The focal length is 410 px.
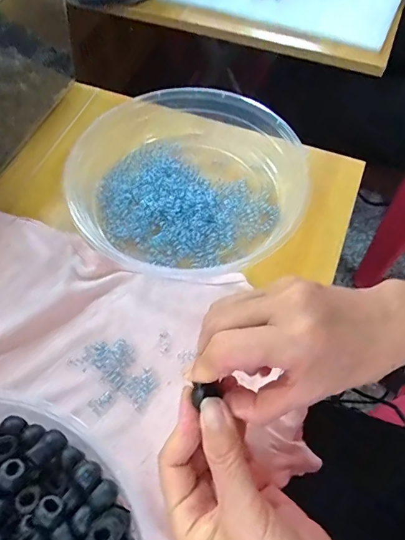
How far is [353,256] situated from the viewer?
3.160 ft

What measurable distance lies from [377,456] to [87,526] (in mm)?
286

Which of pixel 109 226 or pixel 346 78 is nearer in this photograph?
pixel 109 226

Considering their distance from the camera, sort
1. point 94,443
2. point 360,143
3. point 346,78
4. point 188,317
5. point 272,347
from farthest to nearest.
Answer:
point 360,143 → point 346,78 → point 188,317 → point 94,443 → point 272,347

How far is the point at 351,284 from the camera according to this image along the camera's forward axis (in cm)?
95.6

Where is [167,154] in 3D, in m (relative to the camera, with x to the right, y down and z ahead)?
(-0.034, -0.111, 0.394)

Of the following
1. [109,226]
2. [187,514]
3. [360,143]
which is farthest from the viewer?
[360,143]

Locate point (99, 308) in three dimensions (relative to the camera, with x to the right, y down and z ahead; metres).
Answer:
(-0.082, 0.031, 0.327)

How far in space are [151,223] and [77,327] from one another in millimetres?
106

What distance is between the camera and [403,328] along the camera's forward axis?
9.41 inches

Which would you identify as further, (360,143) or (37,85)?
(360,143)

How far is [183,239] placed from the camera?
0.349 meters

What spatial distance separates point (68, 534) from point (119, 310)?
0.150 meters

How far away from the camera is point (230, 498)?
216 mm

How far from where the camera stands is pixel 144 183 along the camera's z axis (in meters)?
0.372

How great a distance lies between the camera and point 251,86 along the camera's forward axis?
31.87 inches

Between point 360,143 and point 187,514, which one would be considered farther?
point 360,143

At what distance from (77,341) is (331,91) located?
1.800 feet

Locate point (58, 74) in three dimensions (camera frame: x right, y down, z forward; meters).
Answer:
(-0.149, -0.202, 0.425)

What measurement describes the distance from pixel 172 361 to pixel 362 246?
0.793 meters

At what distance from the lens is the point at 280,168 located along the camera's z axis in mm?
384

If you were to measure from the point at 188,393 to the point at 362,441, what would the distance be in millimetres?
248

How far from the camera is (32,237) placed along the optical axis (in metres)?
0.352
